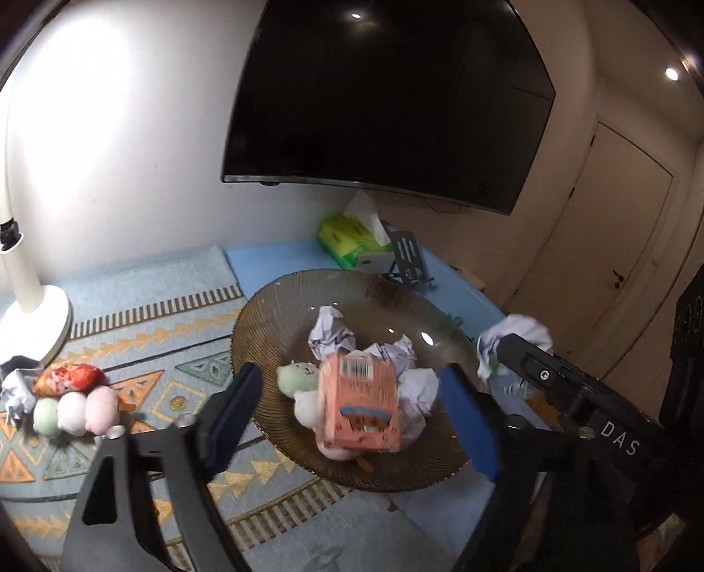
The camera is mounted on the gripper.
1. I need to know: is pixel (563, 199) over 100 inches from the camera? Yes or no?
no
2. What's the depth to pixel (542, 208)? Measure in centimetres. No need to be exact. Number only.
123
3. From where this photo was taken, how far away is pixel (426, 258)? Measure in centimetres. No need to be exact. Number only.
46
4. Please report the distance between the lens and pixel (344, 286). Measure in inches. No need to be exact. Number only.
13
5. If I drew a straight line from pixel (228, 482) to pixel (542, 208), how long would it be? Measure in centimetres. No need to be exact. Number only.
175
